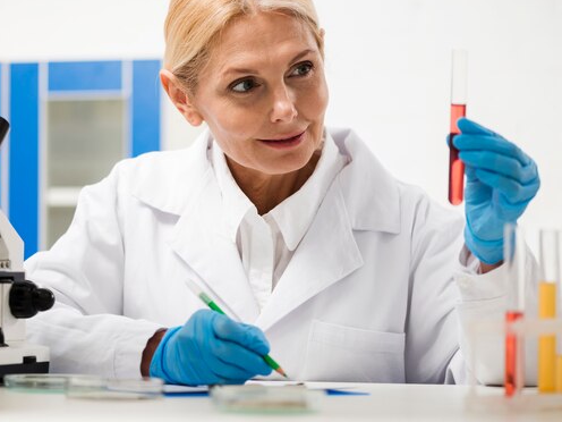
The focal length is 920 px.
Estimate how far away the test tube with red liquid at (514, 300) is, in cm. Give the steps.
Edge pixels: (515, 224), (514, 395)
True size ~ 20.0 cm
Apparent size = sqrt((515 - 514)**2 + (395 - 224)**2) = 171 px
Depth = focal length * true size / apparent size = 920 * 20.0 / 171 = 107.6 cm
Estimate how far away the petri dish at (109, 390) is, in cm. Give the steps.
Edge pixels: (66, 388), (163, 390)
True size ~ 11.9 cm
Apparent size = sqrt((163 - 66)**2 + (390 - 388)**2) = 97 px
Depth = focal length * true size / apparent size = 920 * 11.9 / 97 = 112.9 cm
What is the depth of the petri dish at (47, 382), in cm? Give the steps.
Edge pixels: (7, 375), (91, 378)
True size ~ 11.1 cm
Apparent size = sqrt((91 - 7)**2 + (378 - 375)**2) = 84 px
Depth = focal length * true size / apparent size = 920 * 11.1 / 84 = 121.6 cm
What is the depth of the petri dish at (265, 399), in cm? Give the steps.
Edge pixels: (210, 396), (320, 396)
True size ~ 11.7 cm
Apparent size = 320 - 210 = 110 px
Depth = focal length * true size / apparent size = 920 * 11.7 / 110 = 97.9 cm
